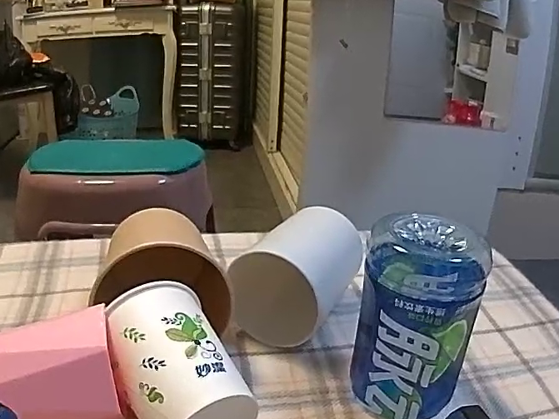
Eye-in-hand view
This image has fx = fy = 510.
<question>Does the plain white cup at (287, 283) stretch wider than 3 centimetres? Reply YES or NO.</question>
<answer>YES</answer>
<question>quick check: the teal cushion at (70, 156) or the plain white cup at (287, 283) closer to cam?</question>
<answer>plain white cup</answer>
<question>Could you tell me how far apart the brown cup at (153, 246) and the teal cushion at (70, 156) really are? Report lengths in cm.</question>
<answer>64.1</answer>
